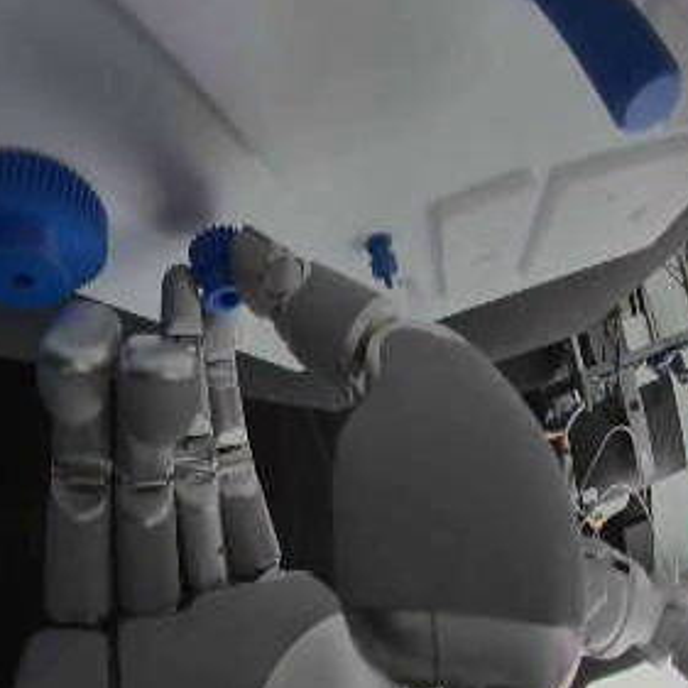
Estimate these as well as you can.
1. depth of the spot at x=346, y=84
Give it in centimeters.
The distance from the camera to the spot at x=346, y=84 is 8.2 centimeters.
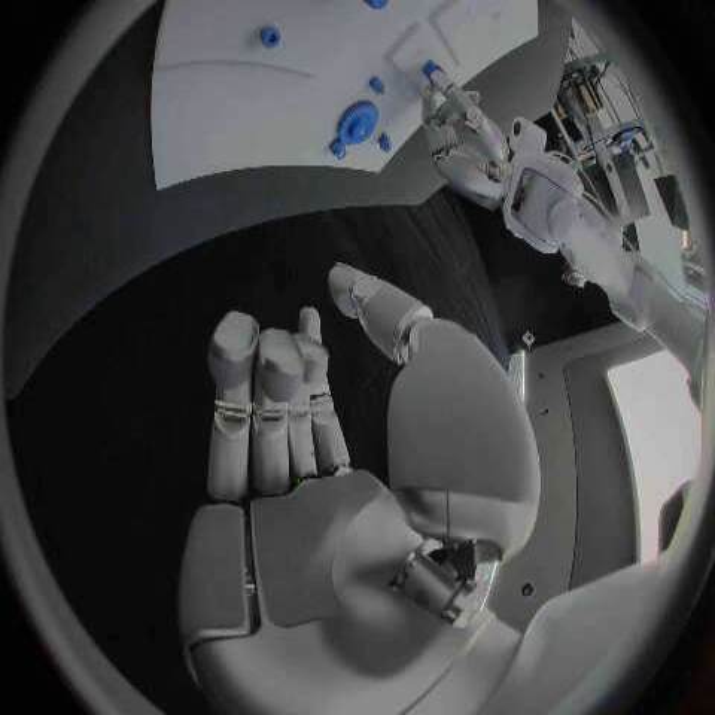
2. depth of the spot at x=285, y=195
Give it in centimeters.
The distance from the camera to the spot at x=285, y=195 is 27.1 centimeters.
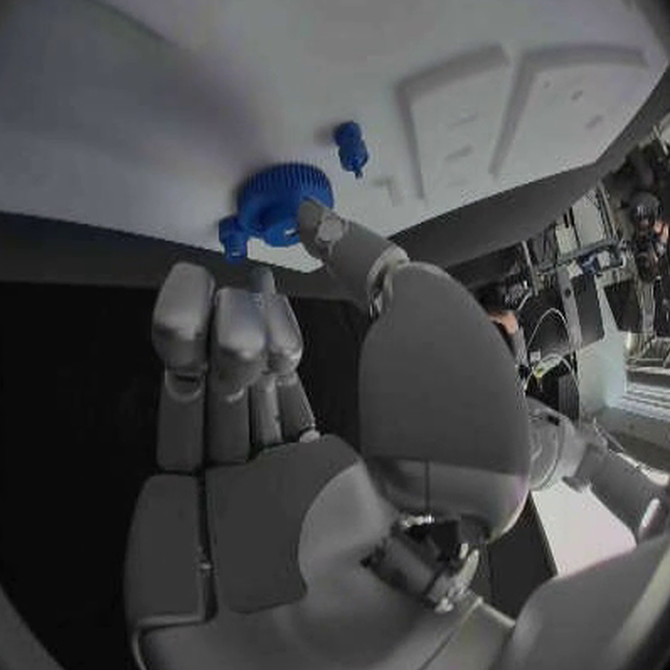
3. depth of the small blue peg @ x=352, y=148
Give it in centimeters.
The distance from the camera to the small blue peg @ x=352, y=148 is 8.5 centimeters.
